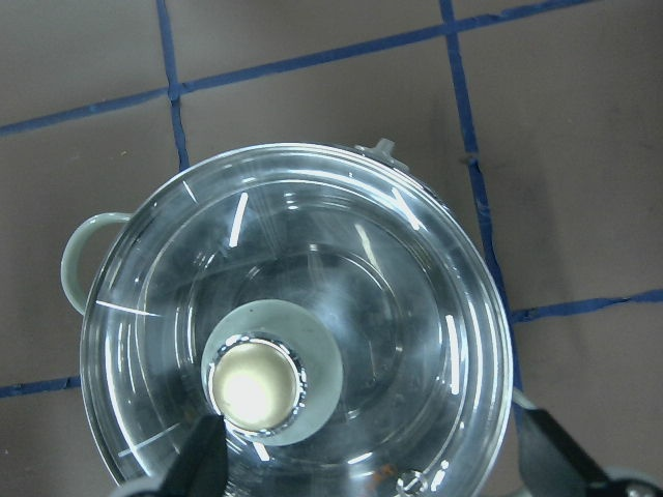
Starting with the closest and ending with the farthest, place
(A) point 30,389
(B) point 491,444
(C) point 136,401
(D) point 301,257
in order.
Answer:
(B) point 491,444, (C) point 136,401, (D) point 301,257, (A) point 30,389

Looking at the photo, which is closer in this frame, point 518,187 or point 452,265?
point 452,265

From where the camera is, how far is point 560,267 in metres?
0.373

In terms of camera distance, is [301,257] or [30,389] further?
[30,389]

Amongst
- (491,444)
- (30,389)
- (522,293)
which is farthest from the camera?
(30,389)

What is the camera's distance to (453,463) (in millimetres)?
271

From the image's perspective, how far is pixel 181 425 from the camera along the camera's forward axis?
0.309m

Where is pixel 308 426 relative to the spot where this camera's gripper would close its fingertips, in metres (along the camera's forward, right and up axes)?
(0.070, -0.024, -0.027)

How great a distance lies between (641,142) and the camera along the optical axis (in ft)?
1.208

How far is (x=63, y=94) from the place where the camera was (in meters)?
0.438

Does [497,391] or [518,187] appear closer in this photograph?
[497,391]

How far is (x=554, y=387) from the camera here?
0.370 m

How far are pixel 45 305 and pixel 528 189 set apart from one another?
42.8 centimetres

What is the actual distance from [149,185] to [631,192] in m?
0.393

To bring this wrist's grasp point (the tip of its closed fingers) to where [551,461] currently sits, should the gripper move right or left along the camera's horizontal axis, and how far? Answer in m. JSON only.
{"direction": "right", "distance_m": 0.044}

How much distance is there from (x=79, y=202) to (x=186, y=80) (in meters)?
0.146

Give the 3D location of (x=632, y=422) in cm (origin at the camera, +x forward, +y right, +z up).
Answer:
(36.1, 22.5, -13.2)

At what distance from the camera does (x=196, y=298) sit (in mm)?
331

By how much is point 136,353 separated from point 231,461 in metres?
0.089

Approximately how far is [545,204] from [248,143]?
0.812 feet

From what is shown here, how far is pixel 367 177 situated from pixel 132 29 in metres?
0.301

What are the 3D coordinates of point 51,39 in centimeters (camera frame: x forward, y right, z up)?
(44.2, -26.1, 19.3)

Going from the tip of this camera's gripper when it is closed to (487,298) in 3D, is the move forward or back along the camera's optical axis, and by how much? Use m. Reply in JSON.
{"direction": "forward", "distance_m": 0.101}

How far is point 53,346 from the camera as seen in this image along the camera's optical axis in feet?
1.412

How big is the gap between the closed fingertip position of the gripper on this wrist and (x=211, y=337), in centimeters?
11.2

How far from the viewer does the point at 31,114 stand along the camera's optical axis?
442mm

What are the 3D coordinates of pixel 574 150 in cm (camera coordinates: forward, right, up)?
(37.5, 18.7, 7.6)
